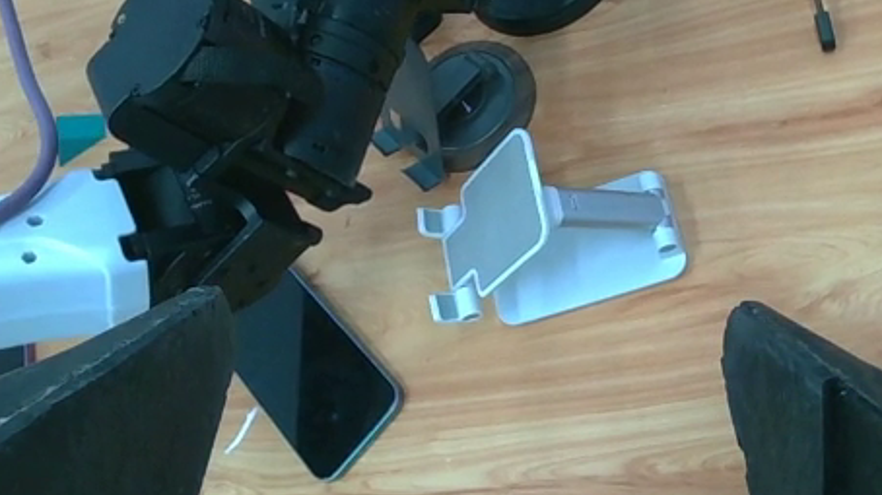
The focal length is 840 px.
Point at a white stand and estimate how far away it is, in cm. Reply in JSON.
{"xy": [529, 224], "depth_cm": 39.0}
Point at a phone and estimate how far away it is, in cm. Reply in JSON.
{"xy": [323, 389], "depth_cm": 49.7}
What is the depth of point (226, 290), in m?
0.378
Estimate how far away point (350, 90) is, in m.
0.373
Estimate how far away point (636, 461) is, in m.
0.422
